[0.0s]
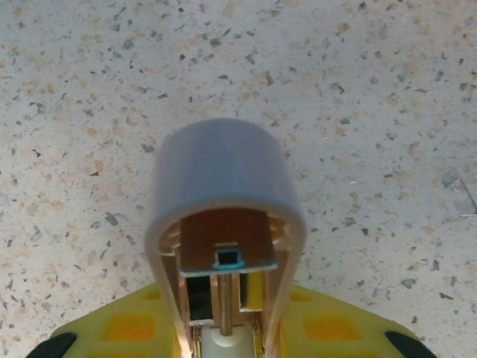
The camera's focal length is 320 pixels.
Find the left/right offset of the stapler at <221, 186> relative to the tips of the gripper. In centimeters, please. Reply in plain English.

That's 0.2 centimetres to the left.

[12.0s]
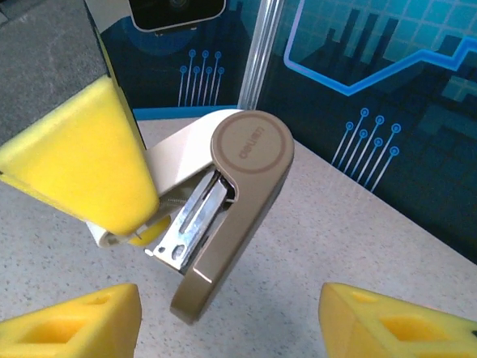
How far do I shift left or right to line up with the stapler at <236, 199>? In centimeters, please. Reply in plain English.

0.2 centimetres to the right, approximately.

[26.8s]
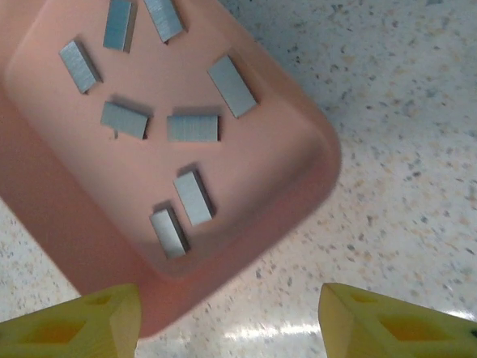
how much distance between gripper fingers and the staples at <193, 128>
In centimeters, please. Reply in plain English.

approx 9.1 centimetres

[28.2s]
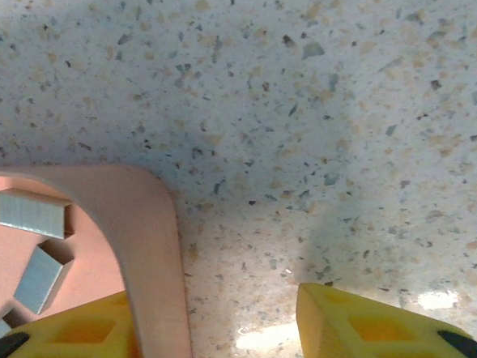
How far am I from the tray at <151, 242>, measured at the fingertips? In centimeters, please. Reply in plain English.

I estimate 3.1 centimetres.

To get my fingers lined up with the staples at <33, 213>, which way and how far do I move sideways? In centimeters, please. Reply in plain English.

That's 6.8 centimetres to the left.

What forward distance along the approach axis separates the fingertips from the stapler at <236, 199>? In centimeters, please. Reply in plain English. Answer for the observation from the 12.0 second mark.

I'd say 1.1 centimetres.

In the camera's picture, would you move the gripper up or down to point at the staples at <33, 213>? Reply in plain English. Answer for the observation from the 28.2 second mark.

Up, in the camera frame.

